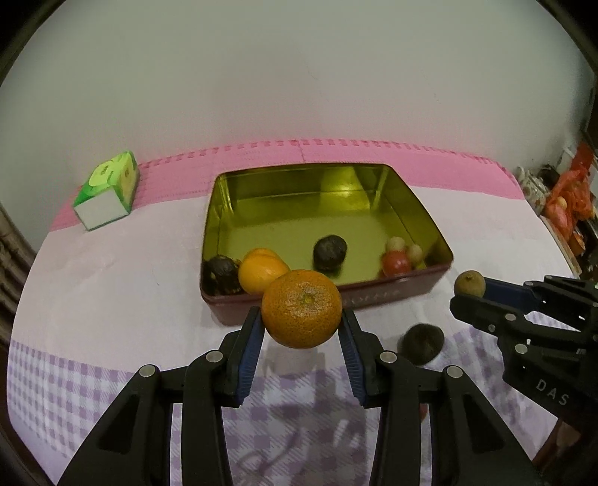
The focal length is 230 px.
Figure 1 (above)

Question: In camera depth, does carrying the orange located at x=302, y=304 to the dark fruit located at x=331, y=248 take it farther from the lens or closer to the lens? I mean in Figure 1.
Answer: Farther

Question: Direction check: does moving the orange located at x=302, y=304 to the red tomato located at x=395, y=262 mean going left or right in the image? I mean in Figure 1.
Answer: Right

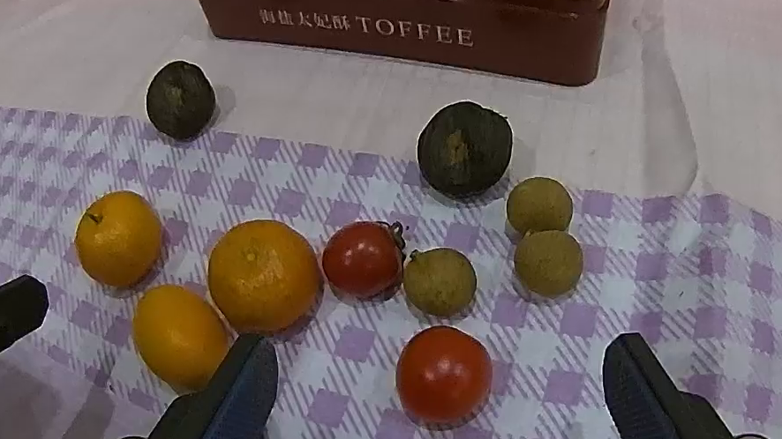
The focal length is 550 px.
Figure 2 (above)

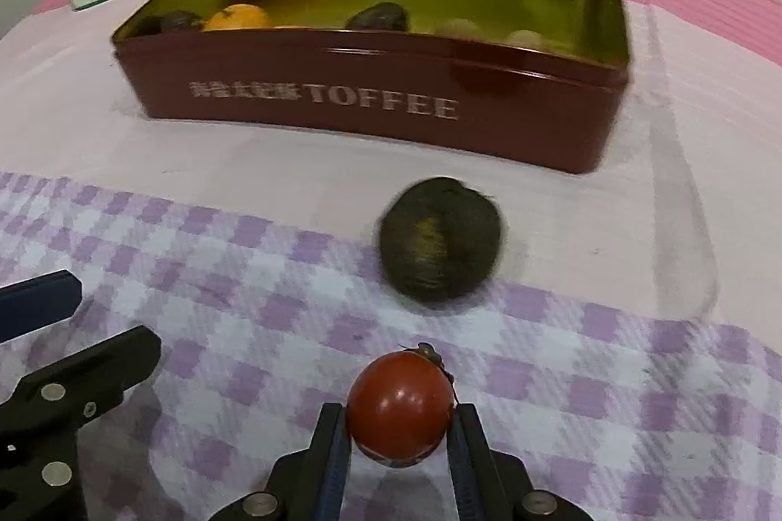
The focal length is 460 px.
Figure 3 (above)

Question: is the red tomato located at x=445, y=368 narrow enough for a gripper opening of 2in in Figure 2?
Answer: Yes

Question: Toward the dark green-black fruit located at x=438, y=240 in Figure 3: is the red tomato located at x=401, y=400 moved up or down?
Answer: Up

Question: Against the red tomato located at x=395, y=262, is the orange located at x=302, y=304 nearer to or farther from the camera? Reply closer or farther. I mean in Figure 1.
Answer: Closer

